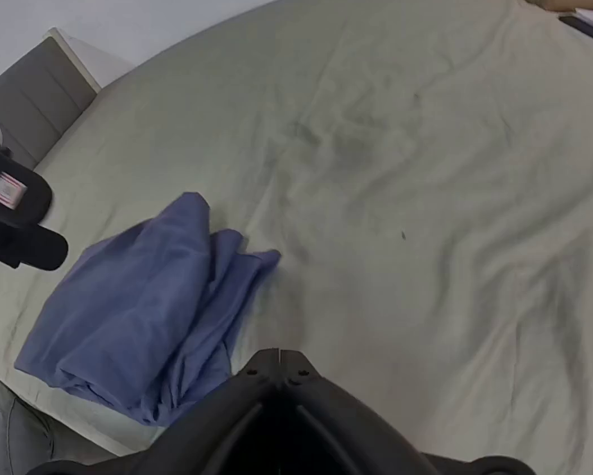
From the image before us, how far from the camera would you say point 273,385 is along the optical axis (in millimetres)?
85

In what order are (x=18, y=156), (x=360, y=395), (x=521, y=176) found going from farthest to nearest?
(x=18, y=156) → (x=521, y=176) → (x=360, y=395)

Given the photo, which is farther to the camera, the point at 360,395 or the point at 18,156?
the point at 18,156

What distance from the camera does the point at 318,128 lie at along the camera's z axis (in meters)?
0.338

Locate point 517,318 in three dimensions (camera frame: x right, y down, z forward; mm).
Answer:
(139, 52, 167)

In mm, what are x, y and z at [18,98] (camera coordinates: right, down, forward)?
(-993, -490, 780)

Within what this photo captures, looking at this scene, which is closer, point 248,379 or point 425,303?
point 248,379

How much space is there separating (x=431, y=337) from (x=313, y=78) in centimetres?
36.8

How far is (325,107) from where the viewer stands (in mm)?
355

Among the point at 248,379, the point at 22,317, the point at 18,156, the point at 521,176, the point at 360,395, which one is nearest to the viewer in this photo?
the point at 248,379

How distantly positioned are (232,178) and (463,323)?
0.263m

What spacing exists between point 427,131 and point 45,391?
19.09 inches

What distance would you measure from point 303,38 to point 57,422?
754mm

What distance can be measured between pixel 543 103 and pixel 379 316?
275 millimetres

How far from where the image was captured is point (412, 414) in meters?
0.161

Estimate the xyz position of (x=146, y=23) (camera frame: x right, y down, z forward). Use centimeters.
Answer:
(-56.4, -81.4, 94.7)

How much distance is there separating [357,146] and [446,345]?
0.199m

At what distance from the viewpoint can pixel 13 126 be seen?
770 millimetres

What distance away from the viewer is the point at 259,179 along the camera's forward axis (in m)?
0.320

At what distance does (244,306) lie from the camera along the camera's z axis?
240 mm

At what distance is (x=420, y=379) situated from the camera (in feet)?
0.563

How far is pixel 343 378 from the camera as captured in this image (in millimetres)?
188

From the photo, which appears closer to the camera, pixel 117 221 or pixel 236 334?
pixel 236 334
